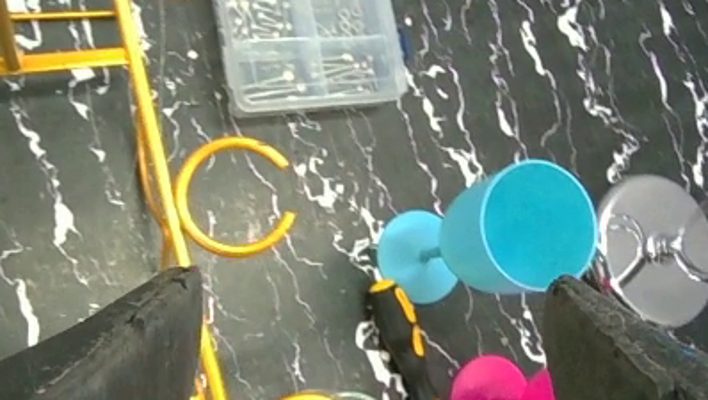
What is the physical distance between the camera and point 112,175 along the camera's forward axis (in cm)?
54.1

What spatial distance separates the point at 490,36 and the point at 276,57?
21.9 centimetres

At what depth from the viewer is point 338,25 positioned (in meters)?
0.589

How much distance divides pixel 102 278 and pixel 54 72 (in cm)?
14.7

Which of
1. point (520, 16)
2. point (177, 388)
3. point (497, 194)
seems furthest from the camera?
point (520, 16)

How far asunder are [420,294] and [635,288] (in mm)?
220

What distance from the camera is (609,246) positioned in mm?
686

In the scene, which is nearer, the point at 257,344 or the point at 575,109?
the point at 257,344

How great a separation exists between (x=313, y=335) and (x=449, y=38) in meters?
0.283

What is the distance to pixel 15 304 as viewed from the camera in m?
0.503

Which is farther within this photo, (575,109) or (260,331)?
(575,109)

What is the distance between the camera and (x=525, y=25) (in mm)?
704

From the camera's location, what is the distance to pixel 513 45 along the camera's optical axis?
0.694m

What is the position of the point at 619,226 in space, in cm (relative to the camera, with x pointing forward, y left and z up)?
(69.5, -24.4, -2.4)

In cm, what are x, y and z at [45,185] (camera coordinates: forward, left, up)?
(52.4, 20.7, 1.0)

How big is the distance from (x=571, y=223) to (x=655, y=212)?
26.1 centimetres

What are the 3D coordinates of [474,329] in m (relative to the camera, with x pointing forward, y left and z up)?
(0.624, -0.098, -0.105)

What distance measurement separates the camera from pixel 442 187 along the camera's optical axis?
0.638m

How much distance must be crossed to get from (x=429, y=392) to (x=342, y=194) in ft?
0.541

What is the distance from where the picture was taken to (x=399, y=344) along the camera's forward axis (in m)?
0.575

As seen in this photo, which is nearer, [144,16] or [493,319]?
[144,16]

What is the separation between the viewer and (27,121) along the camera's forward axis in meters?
0.528

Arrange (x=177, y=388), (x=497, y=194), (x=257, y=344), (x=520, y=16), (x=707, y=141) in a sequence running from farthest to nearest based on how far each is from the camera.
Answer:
(x=707, y=141), (x=520, y=16), (x=257, y=344), (x=497, y=194), (x=177, y=388)
